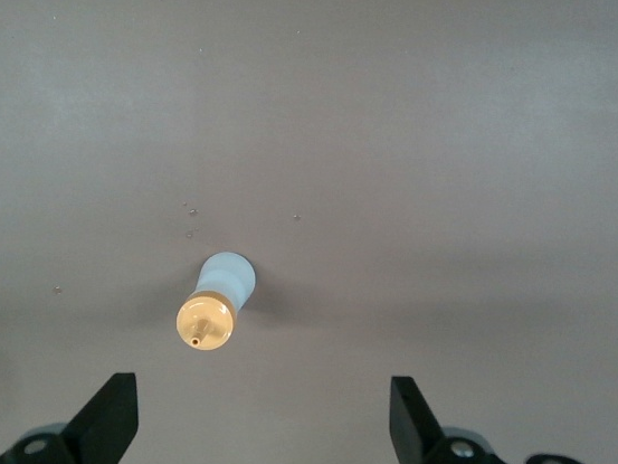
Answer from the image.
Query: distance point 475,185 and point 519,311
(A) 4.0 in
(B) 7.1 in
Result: (B) 7.1 in
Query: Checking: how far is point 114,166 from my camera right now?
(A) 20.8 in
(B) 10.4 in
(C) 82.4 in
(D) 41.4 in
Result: (A) 20.8 in
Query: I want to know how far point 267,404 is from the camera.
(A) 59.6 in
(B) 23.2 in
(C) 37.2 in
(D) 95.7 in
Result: (B) 23.2 in
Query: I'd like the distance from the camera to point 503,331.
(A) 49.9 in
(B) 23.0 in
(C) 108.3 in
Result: (B) 23.0 in
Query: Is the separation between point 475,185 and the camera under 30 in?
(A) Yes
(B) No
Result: (A) Yes
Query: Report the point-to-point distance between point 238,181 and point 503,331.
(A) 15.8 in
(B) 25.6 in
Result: (A) 15.8 in
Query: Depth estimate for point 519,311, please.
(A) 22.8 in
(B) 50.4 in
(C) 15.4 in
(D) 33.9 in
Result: (A) 22.8 in
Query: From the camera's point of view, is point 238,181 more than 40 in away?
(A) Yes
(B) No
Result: (B) No
